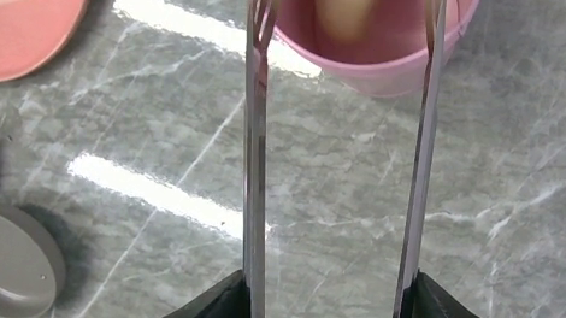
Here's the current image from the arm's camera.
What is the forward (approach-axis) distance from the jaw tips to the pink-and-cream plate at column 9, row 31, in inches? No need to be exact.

about 11 inches

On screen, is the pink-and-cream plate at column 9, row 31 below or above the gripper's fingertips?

above

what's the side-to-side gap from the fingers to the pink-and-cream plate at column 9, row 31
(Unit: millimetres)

268 millimetres to the left

